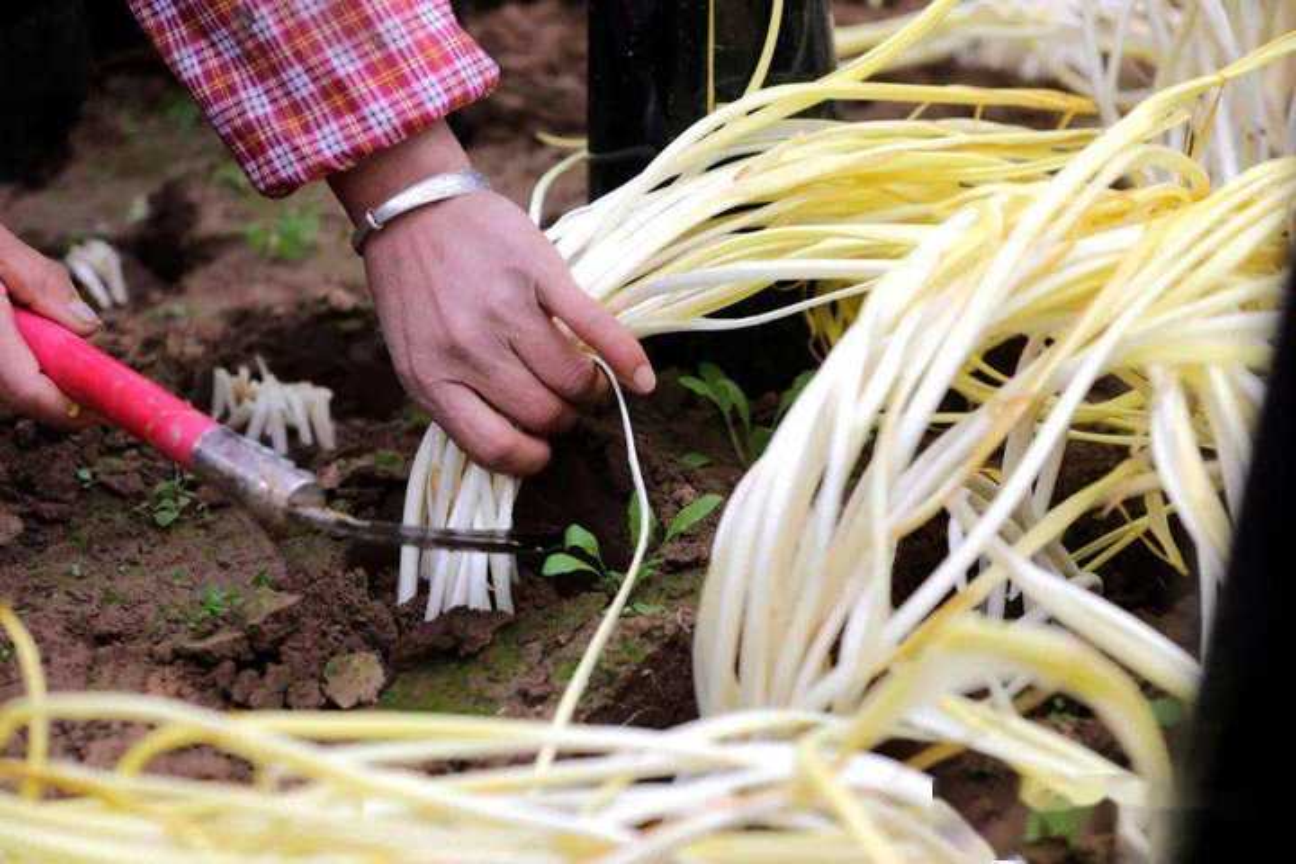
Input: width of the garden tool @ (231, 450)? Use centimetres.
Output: 2.5 centimetres
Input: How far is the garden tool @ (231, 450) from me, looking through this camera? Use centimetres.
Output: 118.3 centimetres
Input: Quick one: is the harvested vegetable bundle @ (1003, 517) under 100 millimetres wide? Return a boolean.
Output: false
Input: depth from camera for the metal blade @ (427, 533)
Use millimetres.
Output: 1180 millimetres
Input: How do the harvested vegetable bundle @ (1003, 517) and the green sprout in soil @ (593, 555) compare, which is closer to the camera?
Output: the harvested vegetable bundle
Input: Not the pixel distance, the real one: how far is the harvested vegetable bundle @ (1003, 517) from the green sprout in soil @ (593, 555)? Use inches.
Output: 10.3 inches
